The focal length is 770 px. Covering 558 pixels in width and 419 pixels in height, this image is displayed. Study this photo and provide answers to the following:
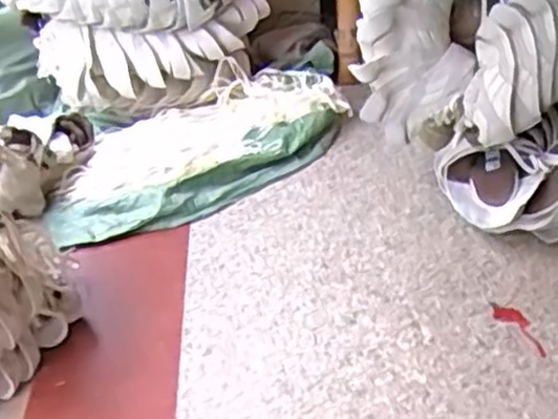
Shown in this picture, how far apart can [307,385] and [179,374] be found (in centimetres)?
20.1

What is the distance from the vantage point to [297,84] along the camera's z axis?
5.527 feet

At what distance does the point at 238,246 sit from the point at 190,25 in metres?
0.509

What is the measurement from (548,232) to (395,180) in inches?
12.90

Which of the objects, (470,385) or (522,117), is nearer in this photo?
(470,385)

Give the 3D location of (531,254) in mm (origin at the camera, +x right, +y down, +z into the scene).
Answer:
(435, 78, 1303)

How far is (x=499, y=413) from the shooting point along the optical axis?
3.494ft

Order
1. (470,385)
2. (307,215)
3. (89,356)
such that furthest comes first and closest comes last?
(307,215) → (89,356) → (470,385)

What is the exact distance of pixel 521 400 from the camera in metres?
1.081

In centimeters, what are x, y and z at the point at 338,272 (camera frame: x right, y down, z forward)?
(10.2, 10.8, 131.7)

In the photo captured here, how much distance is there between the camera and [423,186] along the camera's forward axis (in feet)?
4.840

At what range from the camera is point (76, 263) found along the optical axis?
1382 mm

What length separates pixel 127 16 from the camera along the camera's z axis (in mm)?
1592

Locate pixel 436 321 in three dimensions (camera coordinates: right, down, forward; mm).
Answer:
(251, 178, 1214)

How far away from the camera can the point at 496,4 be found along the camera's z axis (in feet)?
4.291

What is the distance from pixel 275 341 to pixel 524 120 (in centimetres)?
56.4

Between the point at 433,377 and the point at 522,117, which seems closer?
the point at 433,377

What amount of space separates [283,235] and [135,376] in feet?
1.189

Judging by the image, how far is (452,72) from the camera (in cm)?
132.9

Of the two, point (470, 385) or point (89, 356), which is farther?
point (89, 356)

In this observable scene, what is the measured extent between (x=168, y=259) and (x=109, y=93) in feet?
1.598

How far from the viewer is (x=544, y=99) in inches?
50.96

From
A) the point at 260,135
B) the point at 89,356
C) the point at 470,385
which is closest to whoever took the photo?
the point at 470,385
